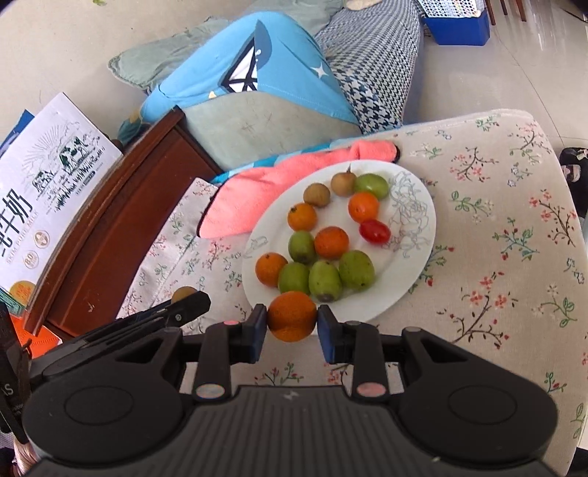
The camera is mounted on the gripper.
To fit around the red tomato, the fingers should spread 2.0 cm.
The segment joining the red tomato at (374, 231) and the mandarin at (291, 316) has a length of 12.7 cm.
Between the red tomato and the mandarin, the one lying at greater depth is the red tomato.
